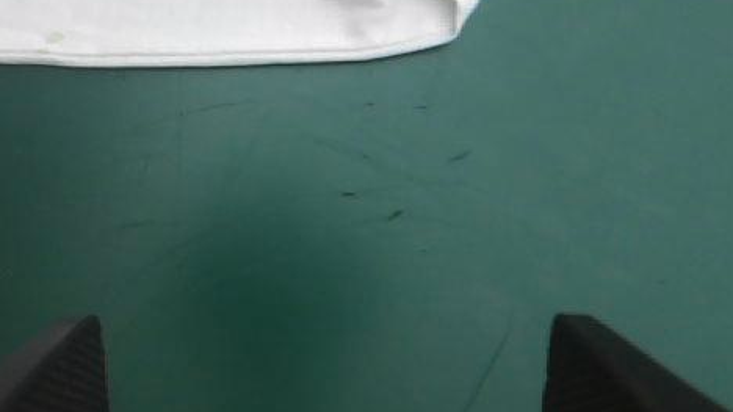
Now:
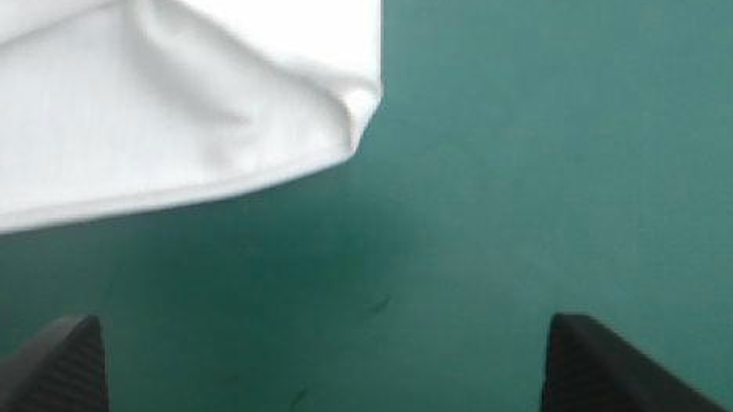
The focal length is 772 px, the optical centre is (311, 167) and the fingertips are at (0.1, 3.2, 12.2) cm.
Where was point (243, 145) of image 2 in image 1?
[376, 23]
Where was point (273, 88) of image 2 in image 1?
out of view
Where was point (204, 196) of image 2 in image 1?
[343, 57]
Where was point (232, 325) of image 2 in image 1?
[351, 153]
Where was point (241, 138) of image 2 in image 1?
[375, 18]
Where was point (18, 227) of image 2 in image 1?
[211, 63]
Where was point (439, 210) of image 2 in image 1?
[512, 91]
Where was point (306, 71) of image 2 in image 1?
out of view
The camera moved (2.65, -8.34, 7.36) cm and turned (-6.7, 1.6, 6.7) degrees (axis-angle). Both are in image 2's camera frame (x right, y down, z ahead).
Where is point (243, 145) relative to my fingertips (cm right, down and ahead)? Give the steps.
Match in image 1: (376, 23)
Lens distortion: small
Corrected for the turn = (376, 23) rotated by (6.7, -1.6, -6.7) degrees = (333, -78)
Shift in y = -78 - 145 = -223 px
Pixels from centre = -78 - 167 = -245 px
Depth = (focal length * move down - pixels from centre * move ahead) / shift = (772 * (-8.34) - (-245) * 7.36) / (-223) = (-6438.48 - (-1803.2)) / (-223) = -4635.28 / (-223) = 20.8 cm
Right of the camera = (x - centre x) * depth / focal length = (243 - 311) * 20.8 / 772 = -1.8 cm
Down from the camera = (y - centre y) * depth / focal length = (145 - 167) * 20.8 / 772 = -0.6 cm
Offset = (right, down, depth) - fingertips = (-1.8, -0.6, 20.8) - (0.1, 3.2, 12.2) = (-1.9, -3.8, 8.6) cm
Between the fingers? no
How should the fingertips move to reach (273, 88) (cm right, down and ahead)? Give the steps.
Match in image 1: out of view, so can't triangulate
Depth: about 20.4 cm
Right of the camera = (x - centre x) * depth / focal length = (273 - 311) * 20.4 / 772 = -1.0 cm
Down from the camera = (y - centre y) * depth / focal length = (88 - 167) * 20.4 / 772 = -2.1 cm
Offset = (right, down, depth) - fingertips = (-1.0, -2.1, 20.4) - (0.1, 3.2, 12.2) = (-1.1, -5.3, 8.2) cm
Between the fingers? no
